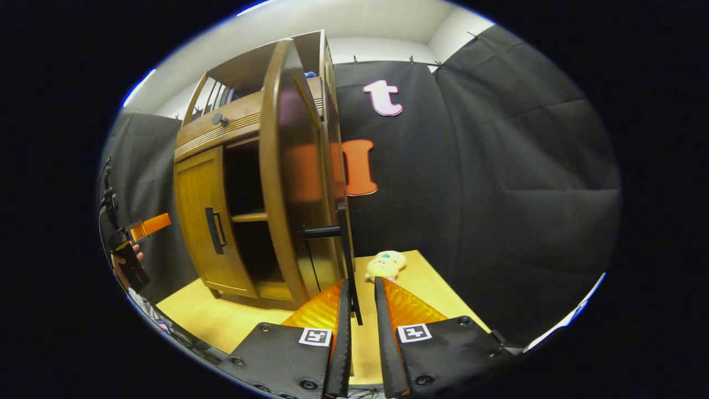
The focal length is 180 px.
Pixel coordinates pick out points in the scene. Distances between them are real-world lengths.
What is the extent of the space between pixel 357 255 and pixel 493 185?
2.579 feet

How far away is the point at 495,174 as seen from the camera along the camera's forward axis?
0.658 meters

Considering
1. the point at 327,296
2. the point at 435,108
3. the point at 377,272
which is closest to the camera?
the point at 327,296

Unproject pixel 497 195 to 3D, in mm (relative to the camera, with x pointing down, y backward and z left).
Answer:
(-44, -661, -686)

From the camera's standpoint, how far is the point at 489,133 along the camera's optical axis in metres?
0.648

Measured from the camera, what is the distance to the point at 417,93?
750 millimetres

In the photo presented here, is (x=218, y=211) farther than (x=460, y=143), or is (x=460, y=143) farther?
(x=460, y=143)

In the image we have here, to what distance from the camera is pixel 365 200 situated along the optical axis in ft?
2.675

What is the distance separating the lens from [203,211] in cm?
32.9

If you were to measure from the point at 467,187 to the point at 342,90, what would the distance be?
2.789ft

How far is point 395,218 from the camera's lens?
0.817 meters

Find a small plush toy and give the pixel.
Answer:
[385, 265]

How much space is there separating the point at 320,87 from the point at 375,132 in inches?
19.95

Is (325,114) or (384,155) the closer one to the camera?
(325,114)

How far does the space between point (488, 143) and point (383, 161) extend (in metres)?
0.572

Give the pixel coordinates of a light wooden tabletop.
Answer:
(221, 321)

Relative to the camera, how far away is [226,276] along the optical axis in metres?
0.361

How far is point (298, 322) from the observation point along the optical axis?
0.072 meters

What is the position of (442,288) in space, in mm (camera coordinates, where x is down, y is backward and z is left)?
(306, -456, -275)
